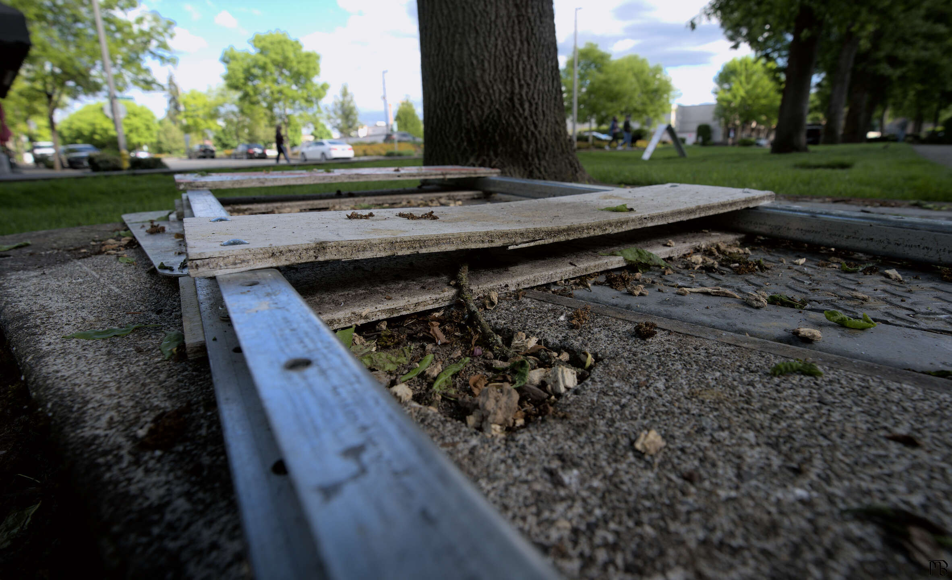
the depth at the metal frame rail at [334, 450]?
38.3 cm
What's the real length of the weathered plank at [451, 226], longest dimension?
54.1 cm
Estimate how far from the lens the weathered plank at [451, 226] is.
53.5 cm
